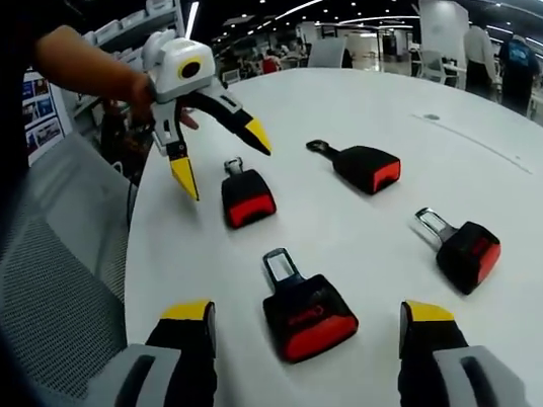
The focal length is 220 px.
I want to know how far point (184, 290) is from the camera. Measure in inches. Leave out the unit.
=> 7
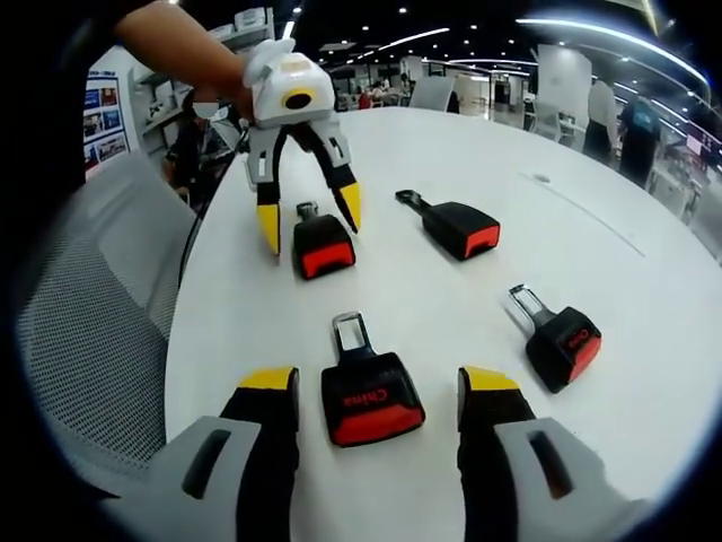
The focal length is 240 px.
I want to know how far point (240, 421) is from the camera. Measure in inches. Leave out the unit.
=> 2
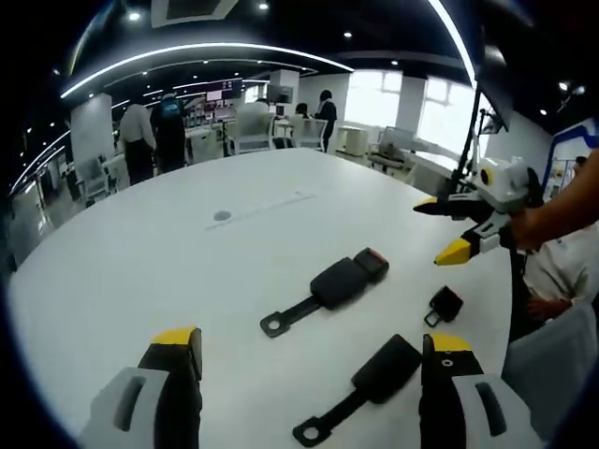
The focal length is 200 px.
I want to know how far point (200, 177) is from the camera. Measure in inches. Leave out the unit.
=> 26
